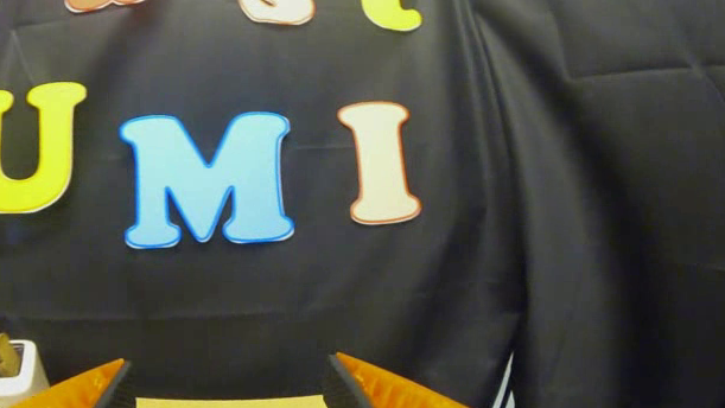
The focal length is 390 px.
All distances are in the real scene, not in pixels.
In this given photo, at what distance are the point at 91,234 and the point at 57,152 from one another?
0.20 metres

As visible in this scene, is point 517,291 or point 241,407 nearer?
point 241,407

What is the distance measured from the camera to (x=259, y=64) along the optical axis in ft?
2.45

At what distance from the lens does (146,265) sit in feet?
2.08

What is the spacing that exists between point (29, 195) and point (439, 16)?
3.822ft

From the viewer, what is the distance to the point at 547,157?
2.732ft

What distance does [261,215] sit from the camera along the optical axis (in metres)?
0.73

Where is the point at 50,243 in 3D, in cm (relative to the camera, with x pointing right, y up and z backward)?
(-59.2, -9.3, -55.1)

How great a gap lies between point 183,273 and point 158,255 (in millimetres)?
64

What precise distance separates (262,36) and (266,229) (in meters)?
0.48

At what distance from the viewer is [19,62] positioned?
512 mm

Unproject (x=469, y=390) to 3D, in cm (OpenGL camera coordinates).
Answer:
(30.6, -49.8, -81.6)

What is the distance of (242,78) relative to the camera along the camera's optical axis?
2.391 ft

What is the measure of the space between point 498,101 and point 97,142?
0.97 meters

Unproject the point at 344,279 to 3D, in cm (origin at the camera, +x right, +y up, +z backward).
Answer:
(-3.2, -17.9, -79.6)

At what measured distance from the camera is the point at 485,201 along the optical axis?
0.93m

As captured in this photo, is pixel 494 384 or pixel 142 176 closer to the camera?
pixel 142 176

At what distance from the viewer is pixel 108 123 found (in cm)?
60.7

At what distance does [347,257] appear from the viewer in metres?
0.80

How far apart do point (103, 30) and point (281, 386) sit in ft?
3.20
